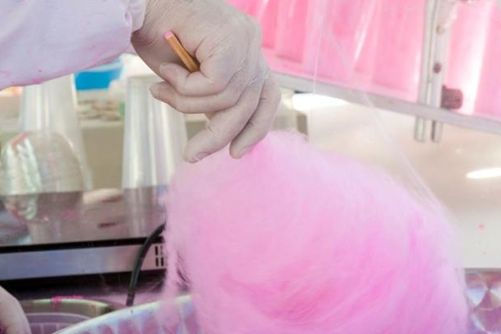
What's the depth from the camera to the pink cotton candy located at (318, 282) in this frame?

1.586 m.

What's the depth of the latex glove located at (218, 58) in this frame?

1.435 m.

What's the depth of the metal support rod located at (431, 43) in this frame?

2.120 m.

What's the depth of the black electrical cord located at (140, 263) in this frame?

1.967 m.

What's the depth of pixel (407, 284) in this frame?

1.621 m.

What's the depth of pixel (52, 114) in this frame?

2.711 m.

